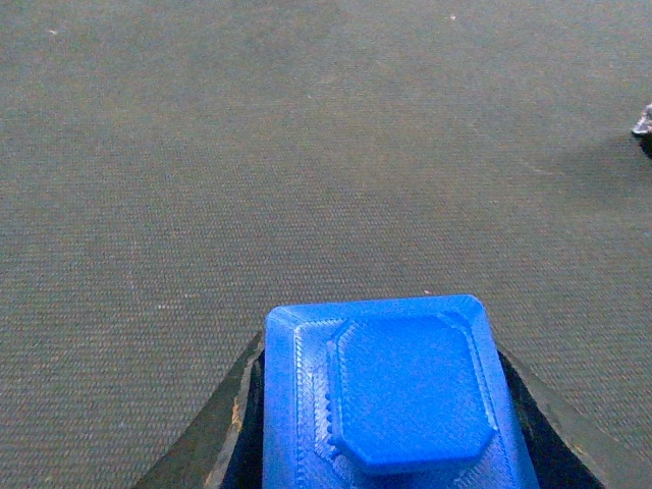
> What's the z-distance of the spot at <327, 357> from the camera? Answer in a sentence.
Seen from the camera, the spot at <327, 357> lies at a depth of 7.4 centimetres.
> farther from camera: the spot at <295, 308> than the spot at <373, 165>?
Nope.
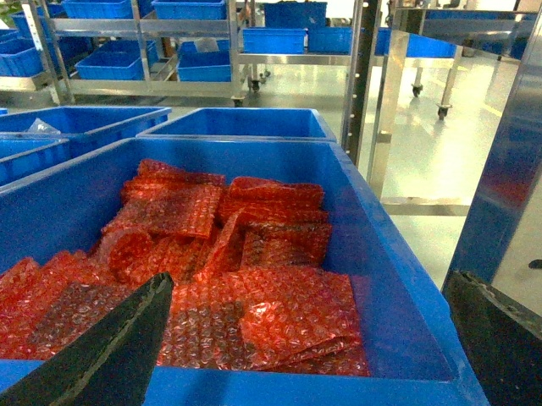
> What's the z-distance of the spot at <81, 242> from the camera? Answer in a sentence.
Seen from the camera, the spot at <81, 242> lies at a depth of 41.7 centimetres.
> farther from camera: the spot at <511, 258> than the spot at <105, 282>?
Nope.
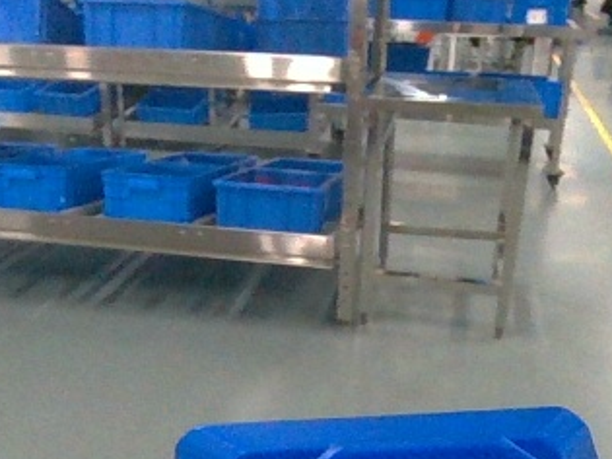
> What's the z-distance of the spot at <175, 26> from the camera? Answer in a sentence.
Seen from the camera, the spot at <175, 26> lies at a depth of 232.7 centimetres.
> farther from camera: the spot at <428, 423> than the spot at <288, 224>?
Nope.
